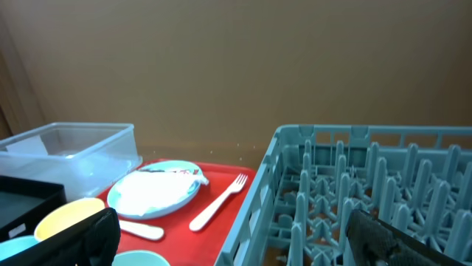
After a quarter turn to the right, which edge would the small pale blue-green bowl at <13, 246> be closer to, the bottom or top? -> top
Which direction in the picture, right or left, would the white spoon at <150, 232> travel if it were pushed directly away from the gripper? -> left
If the gripper sweeps from the far left of the camera view to the far right, does it pass the white spoon at <150, 232> before or after passing its current position? -> before
